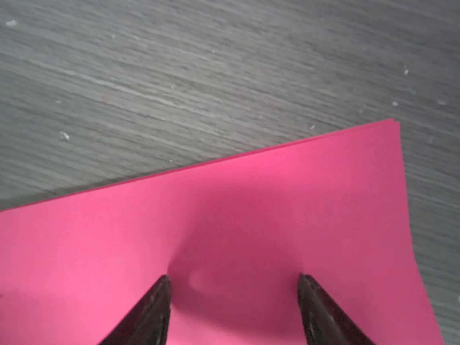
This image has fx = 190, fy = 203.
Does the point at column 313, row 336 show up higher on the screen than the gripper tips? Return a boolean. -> False.
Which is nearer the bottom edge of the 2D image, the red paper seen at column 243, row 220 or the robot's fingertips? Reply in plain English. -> The robot's fingertips are closer to the bottom edge than the red paper seen at column 243, row 220.
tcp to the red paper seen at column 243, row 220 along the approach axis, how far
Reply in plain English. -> The forward offset of the red paper seen at column 243, row 220 from the gripper's fingertips along the approach axis is 0.009 m.
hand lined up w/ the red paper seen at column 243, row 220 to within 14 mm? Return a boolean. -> false
